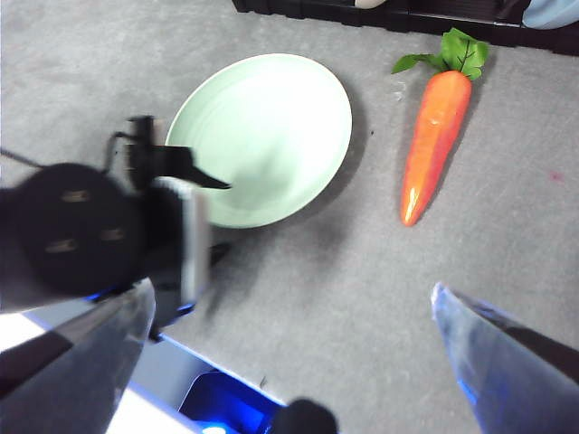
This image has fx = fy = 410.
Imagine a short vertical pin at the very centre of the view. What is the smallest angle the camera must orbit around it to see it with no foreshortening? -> 62°
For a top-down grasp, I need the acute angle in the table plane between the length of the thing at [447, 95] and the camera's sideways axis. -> 65°
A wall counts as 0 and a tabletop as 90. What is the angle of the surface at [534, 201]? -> 90°
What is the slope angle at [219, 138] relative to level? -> 4°
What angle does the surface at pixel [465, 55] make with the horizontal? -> 25°
